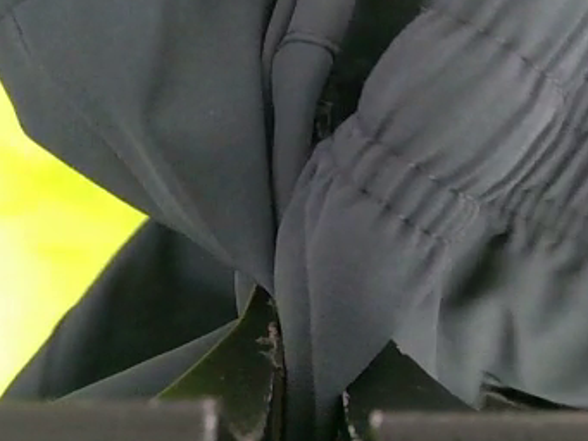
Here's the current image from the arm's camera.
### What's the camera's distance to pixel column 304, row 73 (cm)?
10.9 centimetres.

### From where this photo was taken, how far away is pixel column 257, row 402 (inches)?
3.1 inches.

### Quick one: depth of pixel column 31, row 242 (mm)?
325 millimetres.

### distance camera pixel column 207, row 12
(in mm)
125 millimetres.

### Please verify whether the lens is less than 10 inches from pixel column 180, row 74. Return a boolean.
True

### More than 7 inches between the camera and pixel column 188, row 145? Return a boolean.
False

